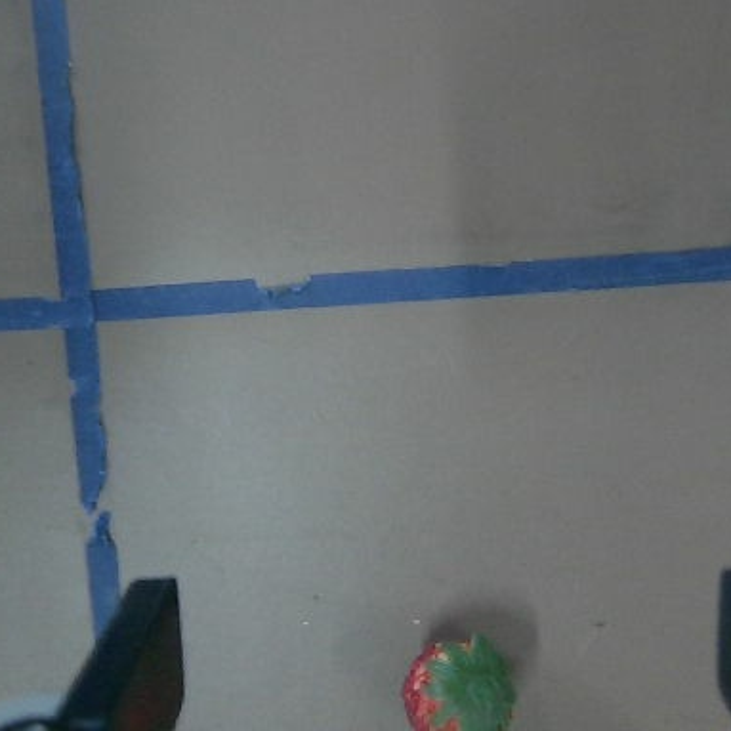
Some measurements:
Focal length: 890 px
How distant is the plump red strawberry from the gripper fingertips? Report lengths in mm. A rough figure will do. The gap is 104 mm.
